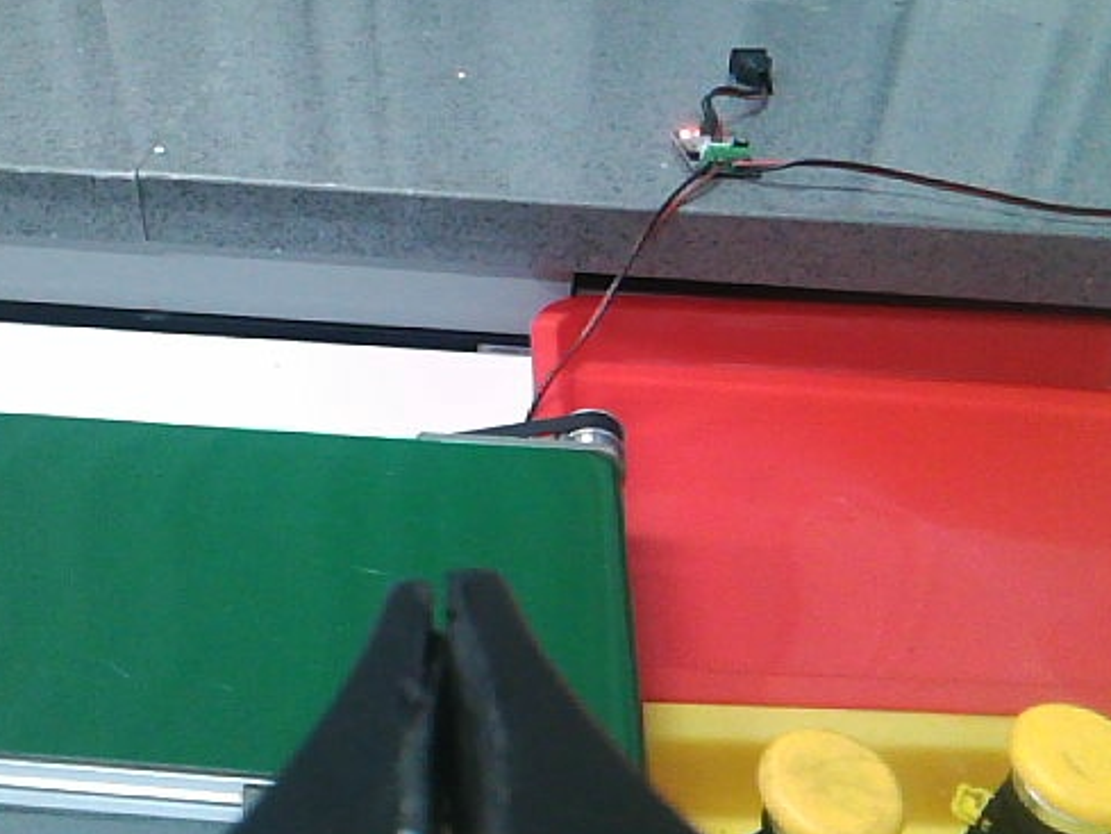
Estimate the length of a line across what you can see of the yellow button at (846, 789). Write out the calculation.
Physical size ≈ 3.6 cm
Edges: (768, 816), (890, 775)
Apparent size = √((890 - 768)² + (816 - 775)²) = 129 px
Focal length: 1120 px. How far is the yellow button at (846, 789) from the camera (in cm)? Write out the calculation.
Distance from the camera = focal length · physical size / apparent size = 1120 · 3.6 / 129 = 31.3 cm
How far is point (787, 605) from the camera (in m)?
0.454
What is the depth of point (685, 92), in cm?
66.5
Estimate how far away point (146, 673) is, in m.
0.334
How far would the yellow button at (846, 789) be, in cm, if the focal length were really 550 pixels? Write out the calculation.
Distance from the camera = focal length · physical size / apparent size = 550 · 3.6 / 129 = 15.3 cm
